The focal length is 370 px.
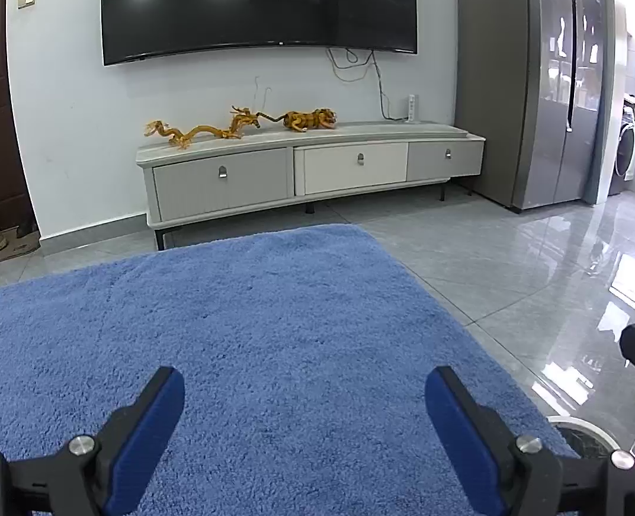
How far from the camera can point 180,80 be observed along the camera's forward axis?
1.415 meters

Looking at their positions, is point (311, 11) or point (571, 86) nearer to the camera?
point (311, 11)

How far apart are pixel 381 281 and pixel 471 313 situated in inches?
33.86

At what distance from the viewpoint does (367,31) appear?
158.9cm

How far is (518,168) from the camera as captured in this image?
5.888ft

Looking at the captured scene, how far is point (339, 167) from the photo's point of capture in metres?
1.649

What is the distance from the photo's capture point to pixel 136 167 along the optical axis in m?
1.505

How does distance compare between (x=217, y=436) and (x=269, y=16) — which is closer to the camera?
(x=217, y=436)

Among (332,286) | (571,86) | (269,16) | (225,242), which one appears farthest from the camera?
(571,86)

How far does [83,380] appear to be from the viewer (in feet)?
0.849

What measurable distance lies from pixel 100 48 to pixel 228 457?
1.672 meters

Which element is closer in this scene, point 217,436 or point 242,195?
point 217,436

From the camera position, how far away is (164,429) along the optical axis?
8.5cm

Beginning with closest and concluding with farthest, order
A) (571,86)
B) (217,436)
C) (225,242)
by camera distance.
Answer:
(217,436)
(225,242)
(571,86)

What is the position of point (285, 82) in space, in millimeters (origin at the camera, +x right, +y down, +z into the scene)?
(-152, -861, 1626)

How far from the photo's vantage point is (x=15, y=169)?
158.2cm

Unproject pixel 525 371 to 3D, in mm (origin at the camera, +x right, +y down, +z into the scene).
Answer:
(594, 315, 877)

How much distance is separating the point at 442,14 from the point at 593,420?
2.194 m

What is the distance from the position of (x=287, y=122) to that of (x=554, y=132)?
5.004 ft

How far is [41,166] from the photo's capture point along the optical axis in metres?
1.286

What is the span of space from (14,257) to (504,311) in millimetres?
2300

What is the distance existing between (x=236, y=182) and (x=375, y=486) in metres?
1.407

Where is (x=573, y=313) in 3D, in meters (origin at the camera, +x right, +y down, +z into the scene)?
(0.949, 0.196, 1.089)
